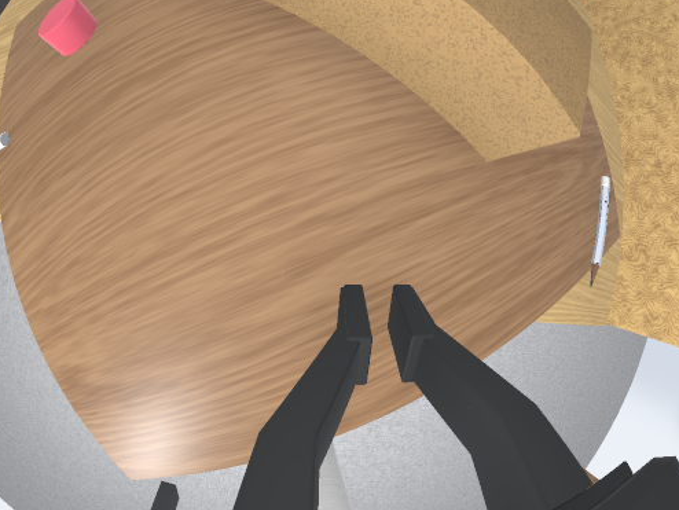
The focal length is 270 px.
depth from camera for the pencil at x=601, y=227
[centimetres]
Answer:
16.4 centimetres
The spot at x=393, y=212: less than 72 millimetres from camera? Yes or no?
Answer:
No
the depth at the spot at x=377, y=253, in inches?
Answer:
5.1 inches
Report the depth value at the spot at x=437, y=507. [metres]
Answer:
1.159 metres
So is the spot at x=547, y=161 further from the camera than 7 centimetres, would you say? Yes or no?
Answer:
Yes
